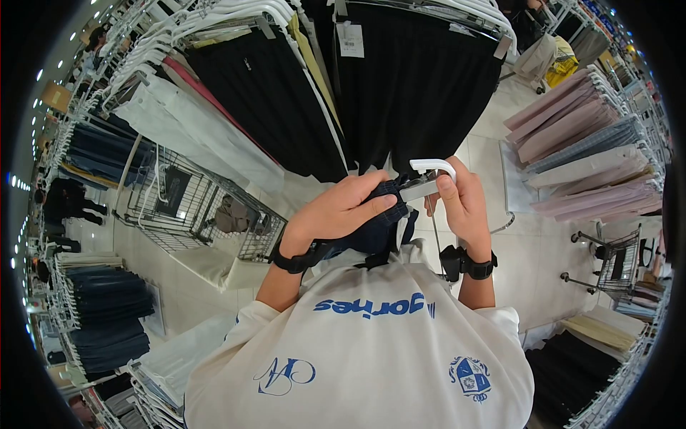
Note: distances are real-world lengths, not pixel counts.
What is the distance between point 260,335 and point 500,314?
0.378m

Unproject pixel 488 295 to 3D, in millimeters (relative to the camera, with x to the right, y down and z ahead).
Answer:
(259, 147, 314)

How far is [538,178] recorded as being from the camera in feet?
3.099

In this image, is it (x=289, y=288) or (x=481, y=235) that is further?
(x=289, y=288)

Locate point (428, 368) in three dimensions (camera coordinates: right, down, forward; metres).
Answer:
(0.090, 0.167, 0.181)

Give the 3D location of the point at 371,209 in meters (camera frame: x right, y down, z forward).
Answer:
(0.032, -0.004, 0.268)

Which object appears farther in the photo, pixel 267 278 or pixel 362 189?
pixel 267 278

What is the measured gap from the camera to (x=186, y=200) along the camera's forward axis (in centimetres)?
99.4

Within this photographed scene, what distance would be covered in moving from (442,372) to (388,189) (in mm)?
227

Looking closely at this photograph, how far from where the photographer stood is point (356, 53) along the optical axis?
0.393 metres

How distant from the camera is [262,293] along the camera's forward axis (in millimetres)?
326

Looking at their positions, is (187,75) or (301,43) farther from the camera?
(187,75)

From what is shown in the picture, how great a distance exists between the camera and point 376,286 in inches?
13.54

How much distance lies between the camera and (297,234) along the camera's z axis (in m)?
0.275

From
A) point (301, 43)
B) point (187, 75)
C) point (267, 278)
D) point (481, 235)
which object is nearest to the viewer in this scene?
point (481, 235)

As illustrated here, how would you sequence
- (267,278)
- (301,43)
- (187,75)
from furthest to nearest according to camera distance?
(187,75) > (301,43) > (267,278)

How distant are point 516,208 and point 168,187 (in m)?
2.204

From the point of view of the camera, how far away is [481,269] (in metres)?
0.288

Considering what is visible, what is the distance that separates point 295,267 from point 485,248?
0.933ft

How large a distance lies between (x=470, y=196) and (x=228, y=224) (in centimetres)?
103.4

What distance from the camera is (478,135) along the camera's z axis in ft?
4.425

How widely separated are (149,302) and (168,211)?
1303mm

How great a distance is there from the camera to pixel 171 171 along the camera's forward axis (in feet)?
2.810
